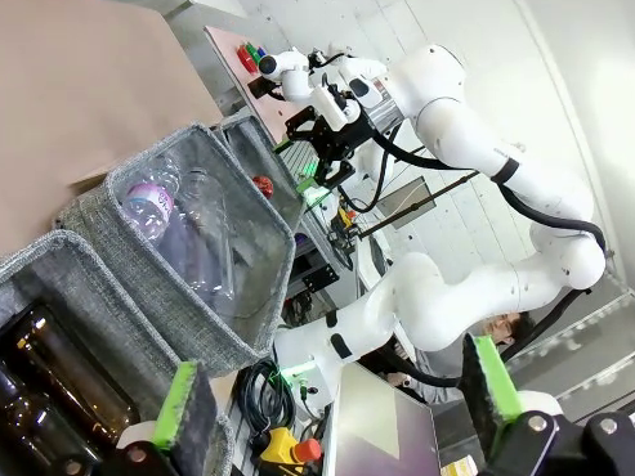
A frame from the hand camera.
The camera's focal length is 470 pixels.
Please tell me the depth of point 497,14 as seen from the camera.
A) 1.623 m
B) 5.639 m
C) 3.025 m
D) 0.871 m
C)
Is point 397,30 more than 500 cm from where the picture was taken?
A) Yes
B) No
B)
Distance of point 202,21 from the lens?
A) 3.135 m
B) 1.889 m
A)
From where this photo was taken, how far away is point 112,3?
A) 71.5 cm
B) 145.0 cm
A)
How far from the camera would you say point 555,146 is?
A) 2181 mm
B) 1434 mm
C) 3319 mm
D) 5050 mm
C)
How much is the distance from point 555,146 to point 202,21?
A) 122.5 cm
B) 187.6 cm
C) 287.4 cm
C)
